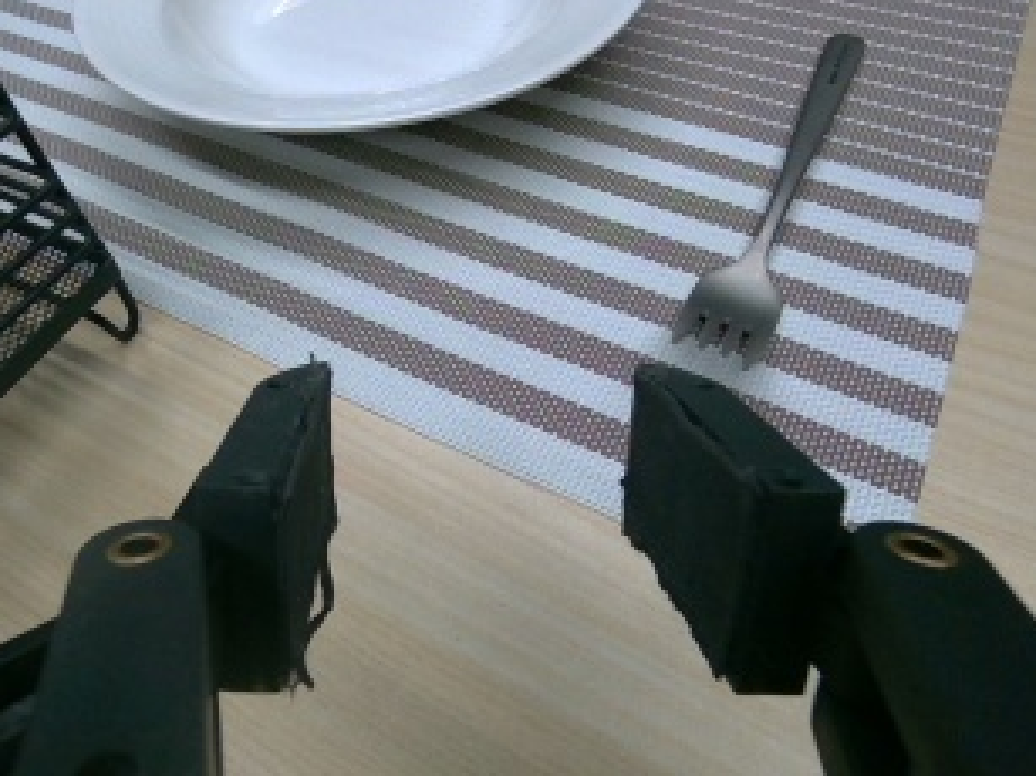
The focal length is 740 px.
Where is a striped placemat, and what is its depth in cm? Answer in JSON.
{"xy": [464, 254], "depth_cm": 22.3}
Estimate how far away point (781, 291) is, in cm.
20.6
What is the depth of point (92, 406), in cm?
20.0
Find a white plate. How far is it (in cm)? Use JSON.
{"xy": [278, 48], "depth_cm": 28.8}
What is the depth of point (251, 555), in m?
0.071
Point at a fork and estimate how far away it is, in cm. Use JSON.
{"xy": [730, 315], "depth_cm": 19.8}
